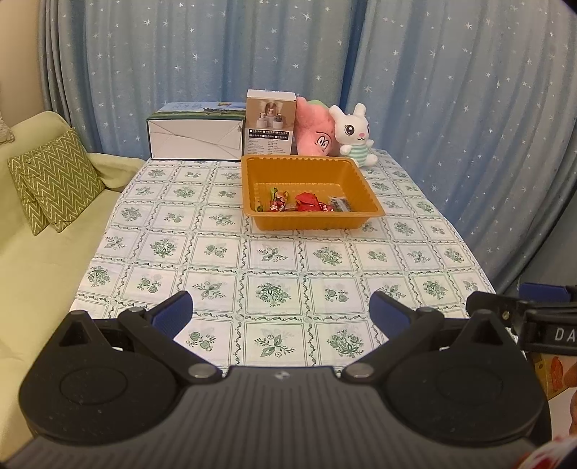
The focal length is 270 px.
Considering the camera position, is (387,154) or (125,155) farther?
(125,155)

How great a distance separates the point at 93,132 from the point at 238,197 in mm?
1161

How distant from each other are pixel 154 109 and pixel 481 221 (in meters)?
1.633

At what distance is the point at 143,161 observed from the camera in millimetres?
1088

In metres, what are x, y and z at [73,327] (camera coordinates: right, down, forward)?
(-0.074, 0.035, 0.069)

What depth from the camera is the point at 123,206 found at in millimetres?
528

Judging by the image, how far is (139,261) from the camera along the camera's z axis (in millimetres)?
424

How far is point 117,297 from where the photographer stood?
0.362 meters

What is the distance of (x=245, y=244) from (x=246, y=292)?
108mm

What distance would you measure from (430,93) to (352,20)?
0.390m

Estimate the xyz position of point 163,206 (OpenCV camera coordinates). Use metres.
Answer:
(-0.255, -0.048, 0.544)

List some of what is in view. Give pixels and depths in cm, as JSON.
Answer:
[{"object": "desk", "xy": [220, 274], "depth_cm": 42.9}, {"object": "orange tray", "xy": [314, 169], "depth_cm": 63.6}]

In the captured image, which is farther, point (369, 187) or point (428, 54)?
point (428, 54)

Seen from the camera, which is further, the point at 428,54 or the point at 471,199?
the point at 471,199

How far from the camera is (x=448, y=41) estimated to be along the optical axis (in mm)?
644

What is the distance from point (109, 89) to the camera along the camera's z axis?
3.203 feet

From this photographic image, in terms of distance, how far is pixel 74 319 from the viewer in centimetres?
7.2

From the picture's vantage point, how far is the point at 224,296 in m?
0.398
